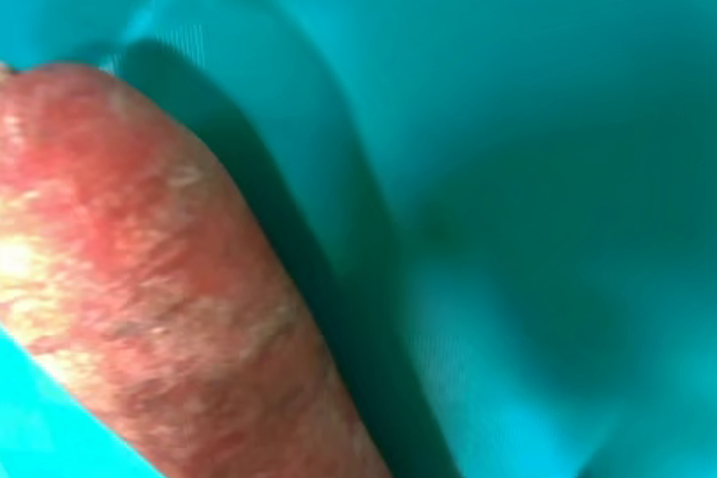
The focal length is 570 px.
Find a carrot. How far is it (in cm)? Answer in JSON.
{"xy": [97, 228], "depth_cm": 5.4}
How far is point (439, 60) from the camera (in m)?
0.067
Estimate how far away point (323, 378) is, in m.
0.076
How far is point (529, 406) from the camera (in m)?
0.087
